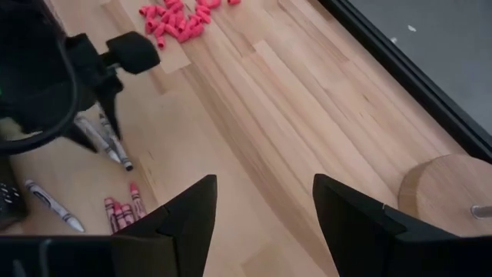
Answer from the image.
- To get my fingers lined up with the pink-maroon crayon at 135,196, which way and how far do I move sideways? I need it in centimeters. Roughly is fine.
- Around 14 cm left.
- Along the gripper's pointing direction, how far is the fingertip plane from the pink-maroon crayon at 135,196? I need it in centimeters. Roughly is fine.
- About 16 cm.
